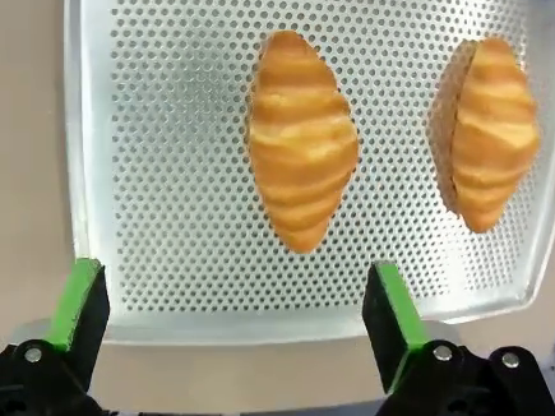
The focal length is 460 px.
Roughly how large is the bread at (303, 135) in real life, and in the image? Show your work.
Actual span: about 13.9 cm
Edges: (303, 38), (303, 252)
Span in pixels = 252 - 38 = 214 px
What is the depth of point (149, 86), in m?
0.297
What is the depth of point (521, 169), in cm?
28.5
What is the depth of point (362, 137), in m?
0.318
